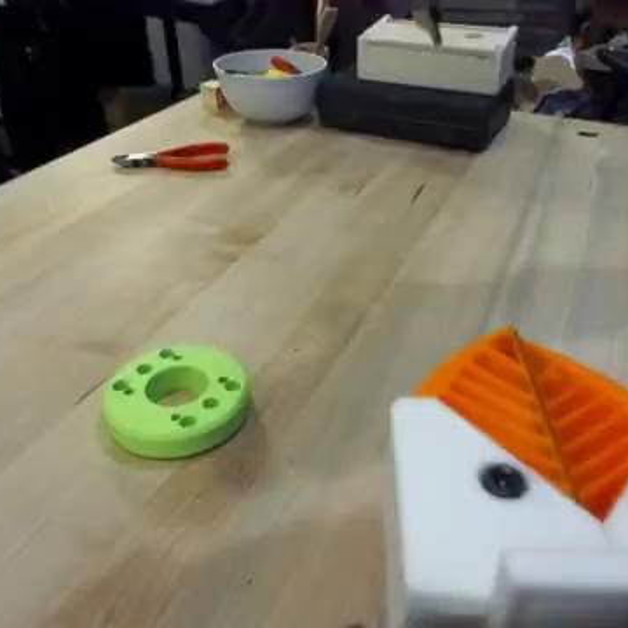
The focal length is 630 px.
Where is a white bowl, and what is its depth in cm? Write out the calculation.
Location: (267, 98)
Edges: (222, 86), (316, 86)
Size in pixels = 316 - 222 = 94 px
True size ~ 12.2 cm
Distance = focal length * true size / size in pixels = 630 * 12.2 / 94 = 81.8 cm
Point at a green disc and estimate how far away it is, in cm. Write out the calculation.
Location: (178, 393)
Edges: (103, 402), (246, 402)
Size in pixels = 246 - 103 = 143 px
True size ~ 8.5 cm
Distance = focal length * true size / size in pixels = 630 * 8.5 / 143 = 37.4 cm
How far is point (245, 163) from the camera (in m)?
0.751
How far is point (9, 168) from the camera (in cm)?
243.7
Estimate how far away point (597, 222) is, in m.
0.637
